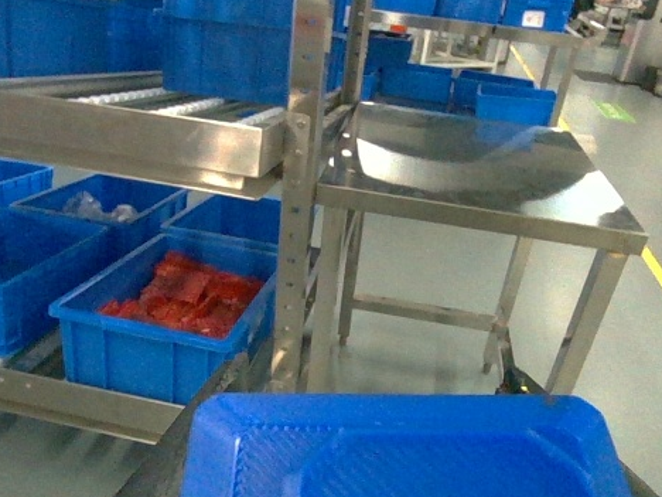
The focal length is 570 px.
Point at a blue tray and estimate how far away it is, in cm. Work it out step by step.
Position in the image: (410, 494)
Edges: (181, 489), (628, 489)
Size in the image = 628 - 181 = 447 px
True size ≈ 5.1 cm
Depth = focal length × true size / size in the image = 570 × 5.1 / 447 = 6.5 cm
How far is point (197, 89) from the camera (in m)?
1.265
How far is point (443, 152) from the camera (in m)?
1.194
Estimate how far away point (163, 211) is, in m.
1.731
